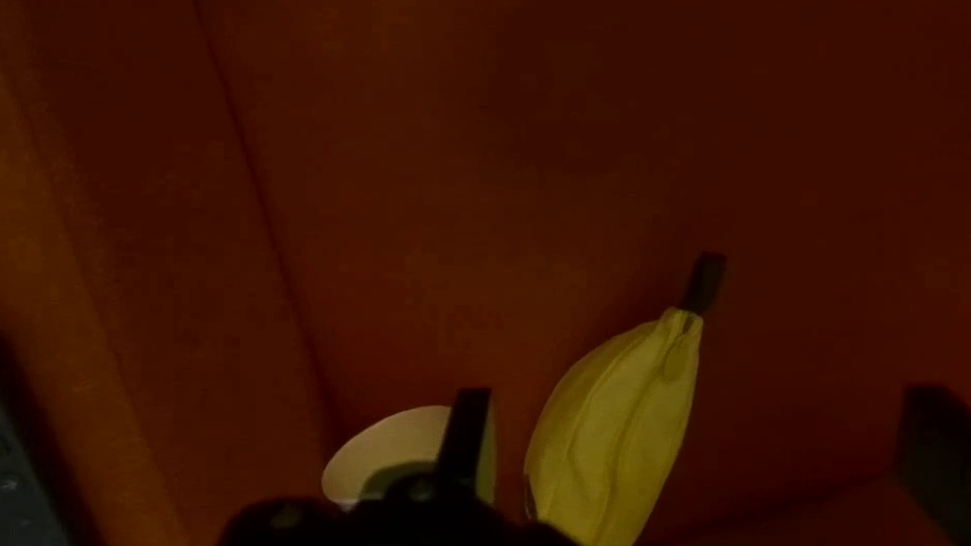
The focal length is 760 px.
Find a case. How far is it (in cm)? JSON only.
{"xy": [610, 437], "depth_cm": 44.1}
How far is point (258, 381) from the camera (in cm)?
38.7
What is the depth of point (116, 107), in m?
0.303
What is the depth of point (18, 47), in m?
0.247
